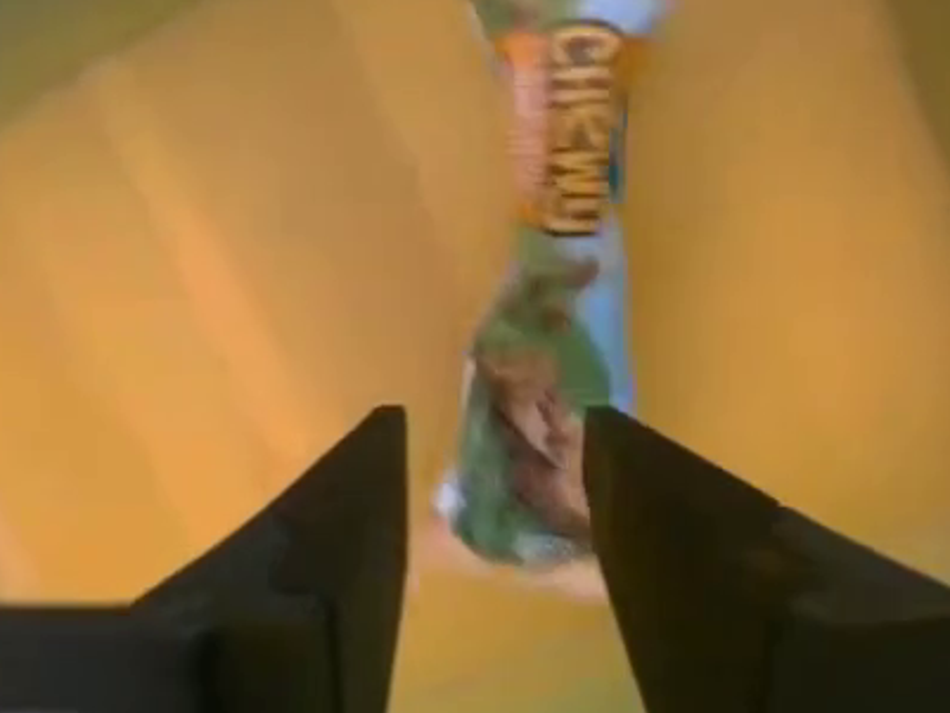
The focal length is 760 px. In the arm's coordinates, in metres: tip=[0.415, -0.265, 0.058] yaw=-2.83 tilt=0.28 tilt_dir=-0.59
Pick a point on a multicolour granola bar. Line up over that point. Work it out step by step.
Multicolour granola bar: pixel (550, 209)
Spot straight below the gripper: (510, 394)
Gap right in the picture ≈ 0.007 m
Gap up in the picture ≈ 0.035 m
Picture right, in the arm's axes = (cos(yaw), sin(yaw)) = (cos(-2.83), sin(-2.83)) = (-0.952, -0.307)
Picture up, in the arm's axes = (-sin(yaw), cos(yaw)) = (0.307, -0.952)
Move = gap right × picture right + gap up × picture up = 0.007 × (-0.952, -0.307) + 0.035 × (0.307, -0.952) = (0.004, -0.035) m
Target = tip + move = (0.415, -0.265) + (0.004, -0.035) = (0.419, -0.300) m
Distance to move = √(0.004² + (-0.035)²) = 0.035 m
Already lined up (within 0.02 m)? 0.035 ≥ 0.02, so no
